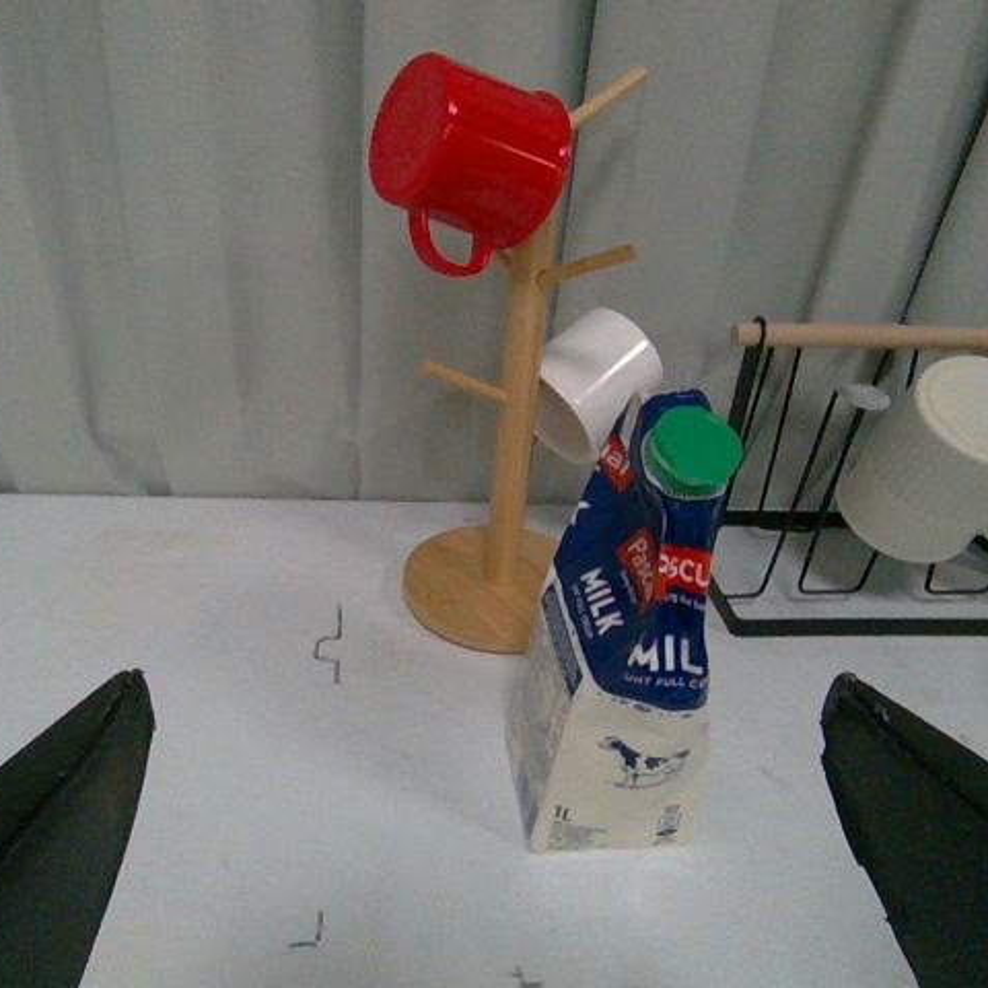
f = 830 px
- end effector lateral offset to the milk at (624, 659): 3.0 in to the right.
- the milk at (624, 659) along-axis distance ahead of gripper: 6.4 in.
